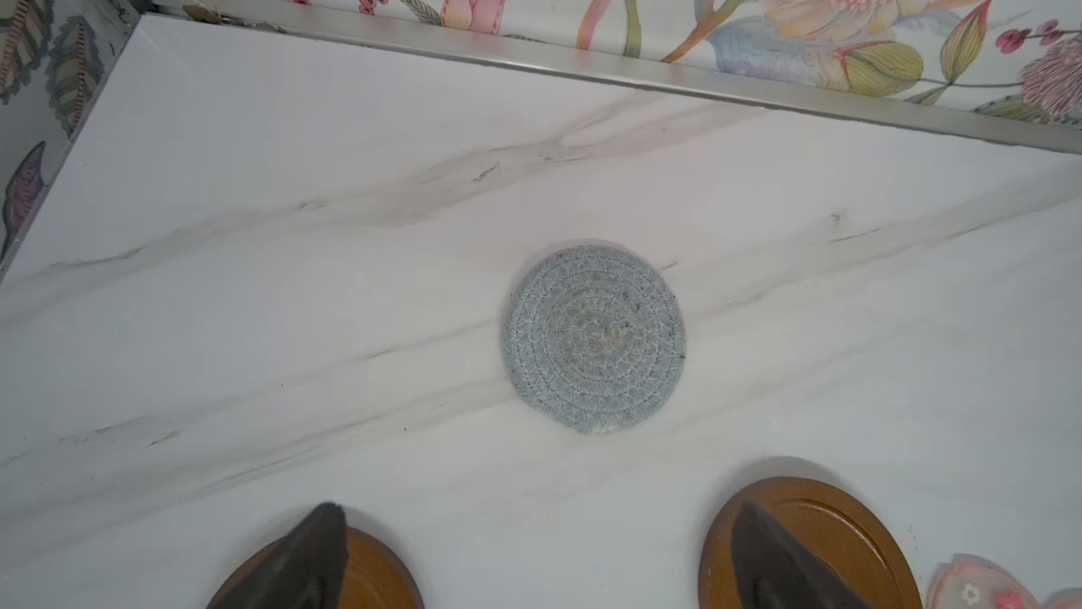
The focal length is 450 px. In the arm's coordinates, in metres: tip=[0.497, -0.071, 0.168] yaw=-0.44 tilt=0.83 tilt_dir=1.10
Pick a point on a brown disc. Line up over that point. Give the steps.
Brown disc: at (824, 516)
Where the gripper would land: (523, 486)
Gap right in the picture ≈ 0.158 m
Gap up in the picture ≈ -0.014 m
Picture right, in the arm's axes = (cos(yaw), sin(yaw)) = (cos(-0.44), sin(-0.44)) = (0.905, -0.426)
Picture up, in the arm's axes = (-sin(yaw), cos(yaw)) = (0.426, 0.905)
Move = gap right × picture right + gap up × picture up = 0.158 × (0.905, -0.426) + (-0.014) × (0.426, 0.905) = (0.137, -0.080) m
Goal = tip + move = (0.497, -0.071) + (0.137, -0.080) = (0.634, -0.151) m
Length of the move = √(0.137² + (-0.080)²) = 0.159 m
Lined up already (within 0.02 m)? 0.159 ≥ 0.02, so no
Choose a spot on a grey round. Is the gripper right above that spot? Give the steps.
Grey round: at (592, 332)
Where the gripper would land: (523, 486)
Gap right in the picture ≈ 0.041 m
Gap up in the picture ≈ 0.079 m
Picture right, in the arm's axes = (cos(yaw), sin(yaw)) = (cos(-0.44), sin(-0.44)) = (0.905, -0.426)
Picture up, in the arm's axes = (-sin(yaw), cos(yaw)) = (0.426, 0.905)
Move = gap right × picture right + gap up × picture up = 0.041 × (0.905, -0.426) + 0.079 × (0.426, 0.905) = (0.071, 0.054) m
Goal = tip + move = (0.497, -0.071) + (0.071, 0.054) = (0.568, -0.017) m
Length of the move = √(0.071² + 0.054²) = 0.089 m
Lined up (within 0.02 m)? 0.089 ≥ 0.02, so no
